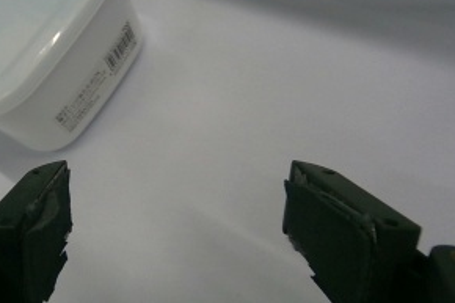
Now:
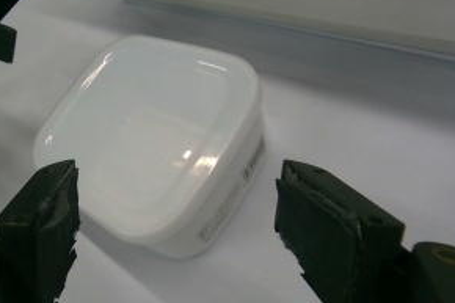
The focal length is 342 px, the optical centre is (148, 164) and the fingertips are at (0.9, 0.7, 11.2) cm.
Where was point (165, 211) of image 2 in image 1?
[5, 83]
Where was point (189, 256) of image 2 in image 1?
[54, 149]
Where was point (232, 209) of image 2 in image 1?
[100, 100]
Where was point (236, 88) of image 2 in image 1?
out of view
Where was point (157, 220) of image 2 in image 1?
out of view
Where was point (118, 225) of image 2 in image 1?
out of view
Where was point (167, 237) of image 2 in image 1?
[6, 112]
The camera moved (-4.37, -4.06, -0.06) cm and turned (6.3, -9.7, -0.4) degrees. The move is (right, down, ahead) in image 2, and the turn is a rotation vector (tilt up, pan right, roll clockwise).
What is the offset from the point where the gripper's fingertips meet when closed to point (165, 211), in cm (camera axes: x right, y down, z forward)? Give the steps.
Match in image 1: (5, 83)
Lens distortion: small
Without the rotation = (5, 83) rotated by (-6.3, 9.7, 0.4) degrees = (72, 124)
Disparity in x = 72 - 165 = -93 px
Pixels from centre = 72 - 148 = -76 px
Depth = (focal length * move right - pixels from centre * move ahead) / disparity = (342 * (-4.37) - (-76) * (-0.06)) / (-93) = (-1494.54 - 4.56) / (-93) = -1499.1 / (-93) = 16.1 cm
Right of the camera = (x - centre x) * depth / focal length = (165 - 148) * 16.1 / 342 = 0.8 cm
Down from the camera = (y - centre y) * depth / focal length = (211 - 164) * 16.1 / 342 = 2.2 cm
Offset = (right, down, depth) - fingertips = (0.8, 2.2, 16.1) - (0.9, 0.7, 11.2) = (-0.1, 1.5, 4.9) cm
Between the fingers? no
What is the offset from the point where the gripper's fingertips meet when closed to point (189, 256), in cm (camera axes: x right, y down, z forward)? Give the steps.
Match in image 1: (54, 149)
Lens distortion: small
Without the rotation = (54, 149) rotated by (-6.3, 9.7, 0.4) degrees = (114, 186)
Disparity in x = 114 - 189 = -75 px
Pixels from centre = 114 - 148 = -34 px
Depth = (focal length * move right - pixels from centre * move ahead) / disparity = (342 * (-4.37) - (-34) * (-0.06)) / (-75) = (-1494.54 - 2.04) / (-75) = -1496.58 / (-75) = 20.0 cm
Right of the camera = (x - centre x) * depth / focal length = (189 - 148) * 20.0 / 342 = 2.4 cm
Down from the camera = (y - centre y) * depth / focal length = (256 - 164) * 20.0 / 342 = 5.4 cm
Offset = (right, down, depth) - fingertips = (2.4, 5.4, 20.0) - (0.9, 0.7, 11.2) = (1.5, 4.7, 8.8) cm
Between the fingers? no
